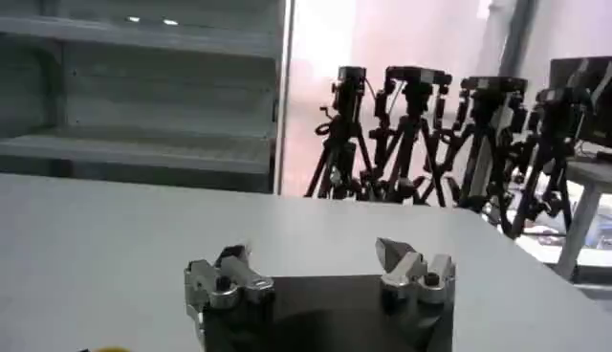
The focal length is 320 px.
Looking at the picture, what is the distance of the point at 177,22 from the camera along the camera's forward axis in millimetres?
1259

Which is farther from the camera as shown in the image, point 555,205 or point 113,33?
point 555,205

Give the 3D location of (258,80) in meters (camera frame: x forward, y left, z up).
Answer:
(1.309, 0.212, 0.419)

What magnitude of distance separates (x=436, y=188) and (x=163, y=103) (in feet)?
3.893

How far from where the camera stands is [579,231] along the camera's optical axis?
120.3cm

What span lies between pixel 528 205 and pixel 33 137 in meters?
1.857

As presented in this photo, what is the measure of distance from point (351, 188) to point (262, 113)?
51.5 cm

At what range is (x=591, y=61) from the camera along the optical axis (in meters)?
1.315

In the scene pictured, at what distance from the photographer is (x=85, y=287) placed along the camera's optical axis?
0.308m

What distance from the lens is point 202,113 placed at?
1.339 m

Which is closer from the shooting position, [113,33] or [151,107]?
[113,33]

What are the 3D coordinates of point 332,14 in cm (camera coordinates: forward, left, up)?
(134.7, -9.6, 71.4)

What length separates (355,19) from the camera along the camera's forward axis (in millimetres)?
1392

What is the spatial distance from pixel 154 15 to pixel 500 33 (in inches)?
61.28

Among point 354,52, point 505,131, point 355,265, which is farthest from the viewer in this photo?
point 354,52

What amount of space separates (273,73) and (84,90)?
78.7cm

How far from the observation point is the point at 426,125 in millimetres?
1197

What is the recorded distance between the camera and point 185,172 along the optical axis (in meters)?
1.382

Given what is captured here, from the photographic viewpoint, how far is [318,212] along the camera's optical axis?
538mm

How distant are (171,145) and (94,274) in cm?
89.5

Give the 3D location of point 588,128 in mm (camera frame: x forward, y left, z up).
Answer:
(1365, -1215, 233)

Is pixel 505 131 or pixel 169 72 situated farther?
pixel 169 72

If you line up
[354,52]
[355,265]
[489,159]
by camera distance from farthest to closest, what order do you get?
[354,52]
[489,159]
[355,265]
